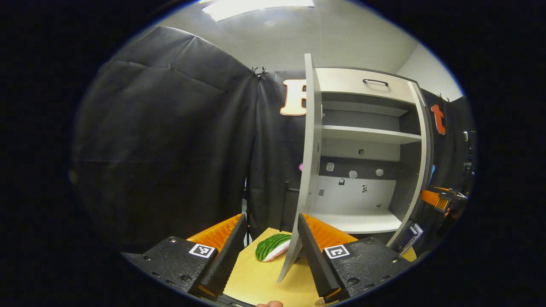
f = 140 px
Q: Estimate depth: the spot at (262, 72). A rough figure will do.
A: 33in
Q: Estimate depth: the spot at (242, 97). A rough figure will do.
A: 28in
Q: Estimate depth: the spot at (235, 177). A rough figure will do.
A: 30in
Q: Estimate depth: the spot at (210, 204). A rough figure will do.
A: 23in
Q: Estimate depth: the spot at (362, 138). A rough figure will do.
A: 21in
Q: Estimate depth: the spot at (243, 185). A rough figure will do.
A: 34in
